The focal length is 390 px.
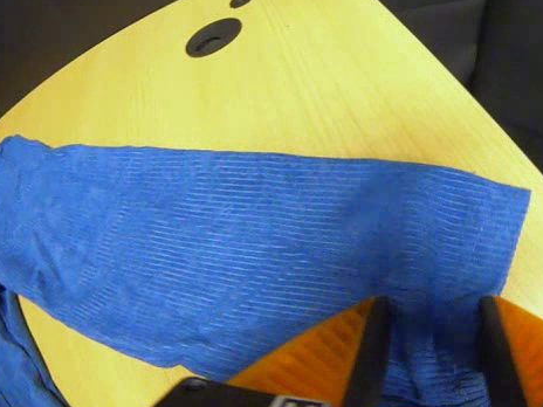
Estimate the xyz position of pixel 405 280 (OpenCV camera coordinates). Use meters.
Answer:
(0.052, 0.037, 0.143)

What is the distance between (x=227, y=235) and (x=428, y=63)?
0.529ft

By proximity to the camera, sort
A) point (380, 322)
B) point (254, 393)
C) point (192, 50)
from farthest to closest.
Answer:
point (192, 50) > point (380, 322) > point (254, 393)

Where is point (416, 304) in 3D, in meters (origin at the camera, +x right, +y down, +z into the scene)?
(0.054, 0.047, 0.137)

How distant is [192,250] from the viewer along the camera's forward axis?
0.202 meters

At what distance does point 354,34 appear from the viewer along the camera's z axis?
228 millimetres

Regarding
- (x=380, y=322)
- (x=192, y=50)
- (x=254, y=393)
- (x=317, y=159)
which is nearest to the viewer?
(x=254, y=393)

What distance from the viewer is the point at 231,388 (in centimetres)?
8.2

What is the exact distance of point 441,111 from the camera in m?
0.176

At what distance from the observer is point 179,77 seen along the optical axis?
27.2cm

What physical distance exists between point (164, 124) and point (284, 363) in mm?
202

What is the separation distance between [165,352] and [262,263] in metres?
0.078

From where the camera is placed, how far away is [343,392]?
0.083 m

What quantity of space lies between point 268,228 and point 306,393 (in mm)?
113

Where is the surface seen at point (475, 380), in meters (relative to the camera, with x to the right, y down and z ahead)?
(0.067, 0.080, 0.112)

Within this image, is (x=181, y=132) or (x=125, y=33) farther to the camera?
(x=125, y=33)

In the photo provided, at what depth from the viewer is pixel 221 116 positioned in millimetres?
234

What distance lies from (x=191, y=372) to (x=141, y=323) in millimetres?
43

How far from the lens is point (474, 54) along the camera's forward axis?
596 millimetres

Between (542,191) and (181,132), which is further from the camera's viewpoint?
(181,132)

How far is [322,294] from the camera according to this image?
0.164 m

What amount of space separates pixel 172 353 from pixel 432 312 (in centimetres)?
12.9
